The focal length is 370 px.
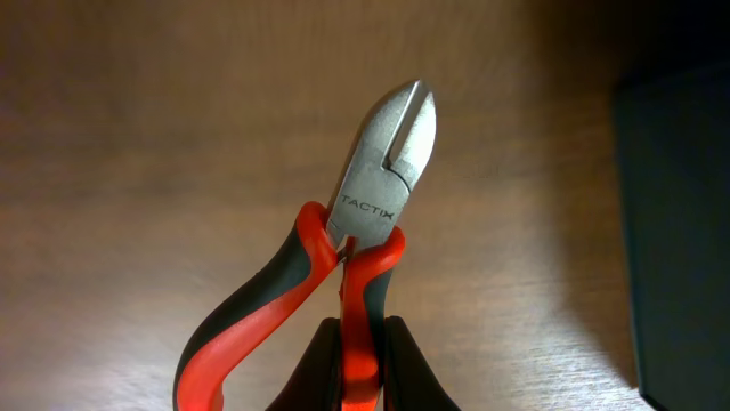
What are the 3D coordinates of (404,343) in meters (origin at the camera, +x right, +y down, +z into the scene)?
(0.008, 0.028, 0.076)

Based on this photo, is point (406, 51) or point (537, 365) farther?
point (537, 365)

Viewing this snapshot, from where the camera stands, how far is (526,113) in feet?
0.663

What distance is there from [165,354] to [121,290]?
0.150 ft

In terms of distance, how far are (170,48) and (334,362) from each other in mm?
195

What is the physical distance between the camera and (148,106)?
0.199 meters

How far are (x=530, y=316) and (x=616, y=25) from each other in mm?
168

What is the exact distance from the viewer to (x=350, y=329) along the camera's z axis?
0.082 m

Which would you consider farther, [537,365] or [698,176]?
[537,365]

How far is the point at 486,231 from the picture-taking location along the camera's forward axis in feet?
0.691

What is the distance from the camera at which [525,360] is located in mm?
221

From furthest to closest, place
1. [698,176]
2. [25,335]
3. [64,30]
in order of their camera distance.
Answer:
[25,335] > [64,30] > [698,176]

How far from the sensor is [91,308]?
21.4 cm

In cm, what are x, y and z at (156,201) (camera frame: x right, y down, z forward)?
(-11.7, -0.3, 20.6)

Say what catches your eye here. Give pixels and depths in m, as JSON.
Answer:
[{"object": "cutters", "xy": [388, 148], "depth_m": 0.074}]

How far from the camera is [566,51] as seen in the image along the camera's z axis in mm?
198

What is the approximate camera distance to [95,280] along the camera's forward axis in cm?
21.2

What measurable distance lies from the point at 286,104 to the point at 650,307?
22.7cm
